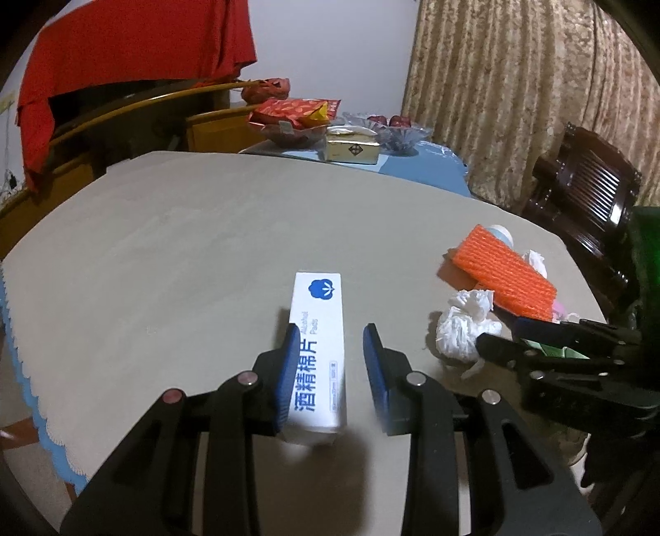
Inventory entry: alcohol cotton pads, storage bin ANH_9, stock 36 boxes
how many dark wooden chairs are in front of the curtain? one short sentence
There is one dark wooden chair in front of the curtain.
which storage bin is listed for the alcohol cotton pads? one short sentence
The alcohol cotton pads are listed in bin ANH_9.
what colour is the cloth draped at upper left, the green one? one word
Red
Report the depth value at the point at (400, 99). Use a full sentence.
The point at (400, 99) is at a depth of 204.6 cm.
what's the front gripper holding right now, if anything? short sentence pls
It isn't holding anything; its jaws are open.
